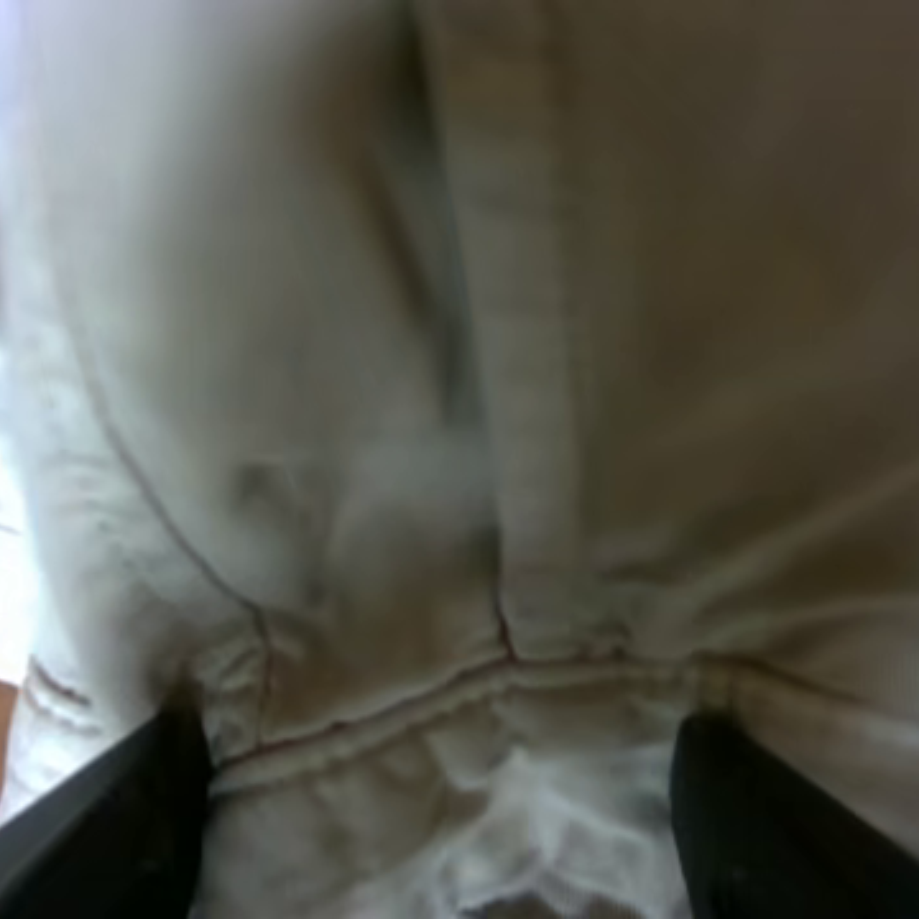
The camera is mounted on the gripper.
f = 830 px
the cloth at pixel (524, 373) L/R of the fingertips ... right
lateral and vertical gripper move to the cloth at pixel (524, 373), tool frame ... right by 1.1 cm, up by 3.6 cm
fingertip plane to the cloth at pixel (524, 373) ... 3.2 cm
